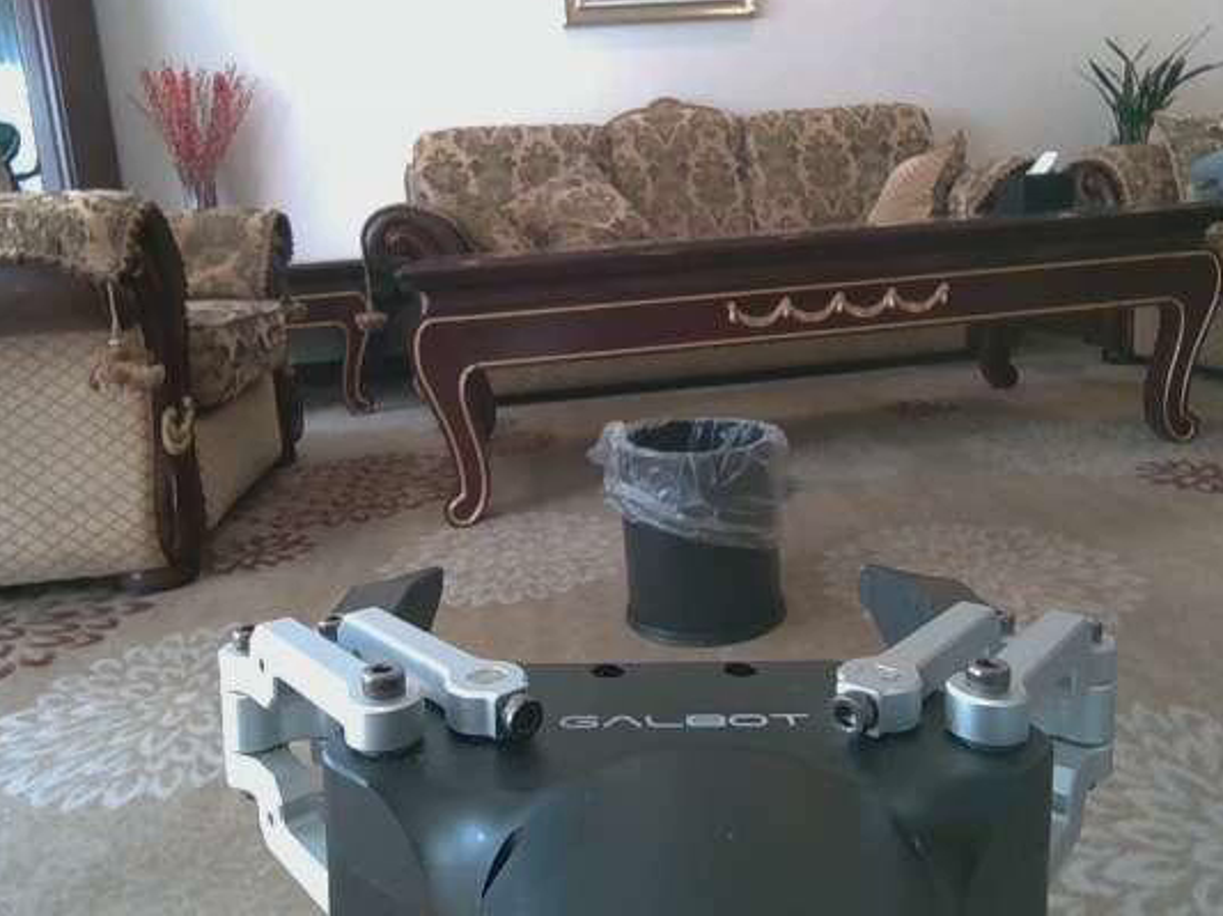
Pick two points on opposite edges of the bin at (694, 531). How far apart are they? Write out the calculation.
True size: about 20.4 cm
Opposite edges: (622, 531), (779, 531)
Size in the image = 779 - 622 = 157 px
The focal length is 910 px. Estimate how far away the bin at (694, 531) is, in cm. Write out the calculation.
Distance from the camera = focal length * true size / size in the image = 910 * 20.4 / 157 = 118.2 cm
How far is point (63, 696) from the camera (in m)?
1.189
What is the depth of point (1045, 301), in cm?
182.1
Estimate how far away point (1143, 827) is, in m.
0.786
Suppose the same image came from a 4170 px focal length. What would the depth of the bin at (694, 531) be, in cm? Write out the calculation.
Distance from the camera = focal length * true size / size in the image = 4170 * 20.4 / 157 = 541.8 cm
